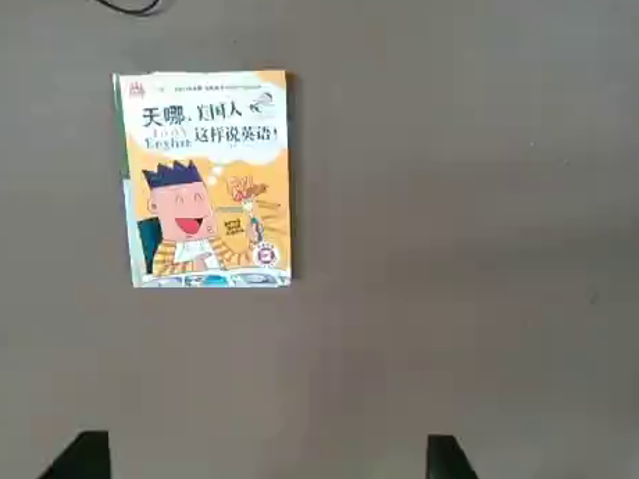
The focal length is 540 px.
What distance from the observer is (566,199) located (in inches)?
24.92

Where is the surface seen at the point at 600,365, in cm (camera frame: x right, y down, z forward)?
(35.5, 16.0, 68.3)

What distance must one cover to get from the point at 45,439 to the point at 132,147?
41.3 cm

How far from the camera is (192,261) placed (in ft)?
2.026

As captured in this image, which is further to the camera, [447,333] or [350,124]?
[447,333]

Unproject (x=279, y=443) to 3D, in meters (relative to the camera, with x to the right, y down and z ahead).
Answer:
(-0.052, 0.270, 0.698)

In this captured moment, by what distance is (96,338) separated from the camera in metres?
0.657

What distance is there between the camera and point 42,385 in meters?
0.670

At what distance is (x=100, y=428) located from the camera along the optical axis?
68.6 cm

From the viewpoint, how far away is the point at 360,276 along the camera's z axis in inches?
25.53

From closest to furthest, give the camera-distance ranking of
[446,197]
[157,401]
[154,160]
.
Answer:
1. [154,160]
2. [446,197]
3. [157,401]

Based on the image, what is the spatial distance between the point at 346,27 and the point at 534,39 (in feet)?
0.660

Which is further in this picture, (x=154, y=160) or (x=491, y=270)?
(x=491, y=270)

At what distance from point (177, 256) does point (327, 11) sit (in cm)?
31.4

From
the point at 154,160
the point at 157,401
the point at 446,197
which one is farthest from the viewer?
the point at 157,401

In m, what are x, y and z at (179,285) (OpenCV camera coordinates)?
(-0.168, 0.055, 0.643)

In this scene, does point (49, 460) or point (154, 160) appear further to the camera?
point (49, 460)

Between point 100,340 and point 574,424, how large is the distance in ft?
2.032

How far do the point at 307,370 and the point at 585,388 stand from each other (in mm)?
357

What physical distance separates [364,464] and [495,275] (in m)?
0.303

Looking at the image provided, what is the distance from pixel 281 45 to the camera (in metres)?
0.588

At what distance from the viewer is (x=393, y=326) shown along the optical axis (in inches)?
26.14

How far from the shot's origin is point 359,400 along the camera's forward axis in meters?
0.686
